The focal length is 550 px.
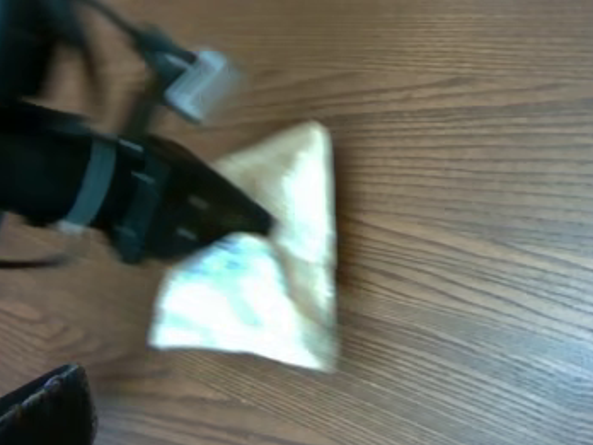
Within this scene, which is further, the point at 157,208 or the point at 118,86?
the point at 118,86

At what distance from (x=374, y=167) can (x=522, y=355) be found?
0.176 metres

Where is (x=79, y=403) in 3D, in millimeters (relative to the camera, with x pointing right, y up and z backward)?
(-36, -30, -98)

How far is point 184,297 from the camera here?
423 millimetres

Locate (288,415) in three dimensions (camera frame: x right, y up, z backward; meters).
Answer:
(-0.004, -0.140, -0.415)

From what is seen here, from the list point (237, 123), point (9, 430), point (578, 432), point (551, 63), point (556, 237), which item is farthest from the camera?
point (237, 123)

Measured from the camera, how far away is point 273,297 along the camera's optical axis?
0.392 metres

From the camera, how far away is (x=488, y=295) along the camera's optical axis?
357mm

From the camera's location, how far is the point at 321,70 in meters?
0.484

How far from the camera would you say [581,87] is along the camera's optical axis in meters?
0.357

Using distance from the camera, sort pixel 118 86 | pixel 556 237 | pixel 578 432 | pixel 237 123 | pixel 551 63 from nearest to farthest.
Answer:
pixel 578 432, pixel 556 237, pixel 551 63, pixel 237 123, pixel 118 86

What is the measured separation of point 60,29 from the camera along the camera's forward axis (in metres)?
0.276

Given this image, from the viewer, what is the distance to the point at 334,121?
1.515 feet

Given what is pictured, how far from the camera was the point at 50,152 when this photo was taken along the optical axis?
0.303 m

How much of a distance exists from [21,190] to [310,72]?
0.272 m

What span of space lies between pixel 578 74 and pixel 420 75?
120 mm

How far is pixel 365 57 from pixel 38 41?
269 mm

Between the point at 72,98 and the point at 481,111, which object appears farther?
the point at 72,98

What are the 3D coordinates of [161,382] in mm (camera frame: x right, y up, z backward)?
(-112, -134, -488)

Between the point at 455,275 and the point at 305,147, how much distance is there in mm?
147

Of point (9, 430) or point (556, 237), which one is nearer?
point (9, 430)

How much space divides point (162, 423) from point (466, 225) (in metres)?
0.295

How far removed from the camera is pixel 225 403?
44.7 cm
